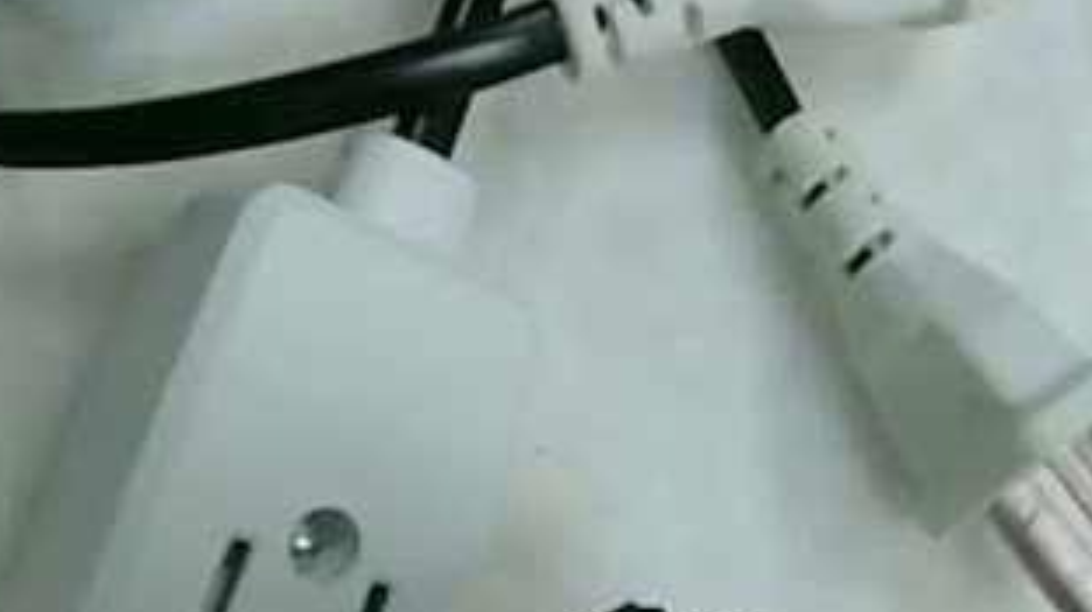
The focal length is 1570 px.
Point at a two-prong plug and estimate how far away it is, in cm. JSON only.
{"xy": [992, 407], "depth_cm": 12.5}
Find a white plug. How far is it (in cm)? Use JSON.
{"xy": [285, 459], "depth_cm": 11.5}
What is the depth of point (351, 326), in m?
0.117
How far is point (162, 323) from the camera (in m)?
0.117
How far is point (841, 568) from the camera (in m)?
0.144
